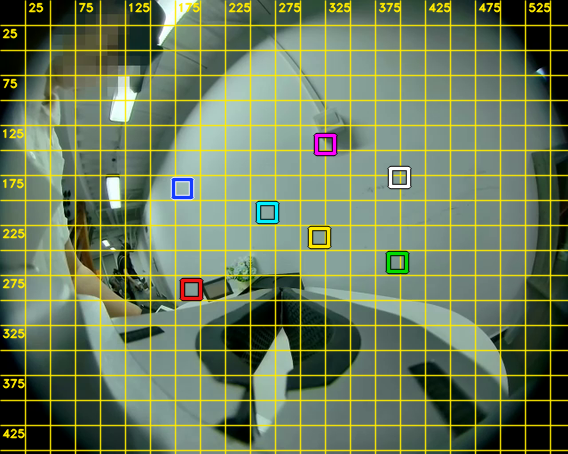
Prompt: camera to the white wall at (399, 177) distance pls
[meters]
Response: 0.33 m.

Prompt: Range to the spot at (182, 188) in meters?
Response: 0.91 m.

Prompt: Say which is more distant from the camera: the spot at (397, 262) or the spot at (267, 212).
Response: The spot at (267, 212).

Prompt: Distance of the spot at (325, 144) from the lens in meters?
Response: 0.41 m.

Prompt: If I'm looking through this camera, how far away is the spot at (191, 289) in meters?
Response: 1.24 m.

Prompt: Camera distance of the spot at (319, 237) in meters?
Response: 0.49 m.

